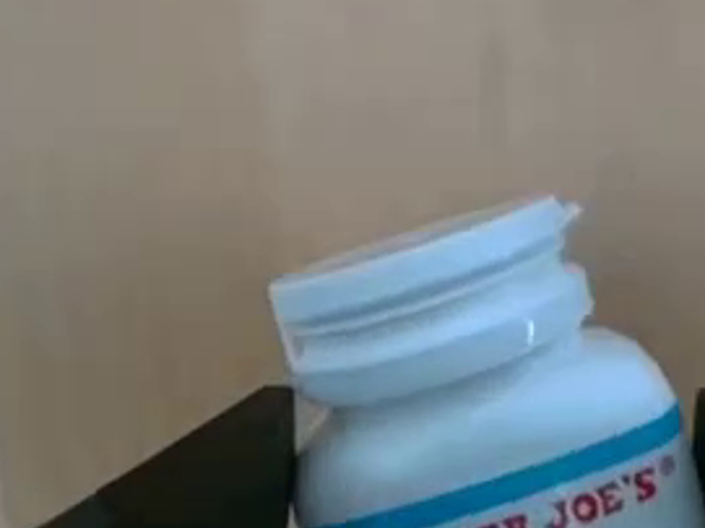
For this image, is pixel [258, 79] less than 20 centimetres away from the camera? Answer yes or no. yes
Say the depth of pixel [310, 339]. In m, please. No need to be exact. That's 0.09 metres.
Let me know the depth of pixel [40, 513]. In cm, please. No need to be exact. That's 14 centimetres.
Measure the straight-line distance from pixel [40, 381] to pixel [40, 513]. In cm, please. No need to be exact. Looks like 2 centimetres.
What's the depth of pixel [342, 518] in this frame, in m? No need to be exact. 0.09 metres or so.
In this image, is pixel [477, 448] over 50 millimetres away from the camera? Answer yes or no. yes
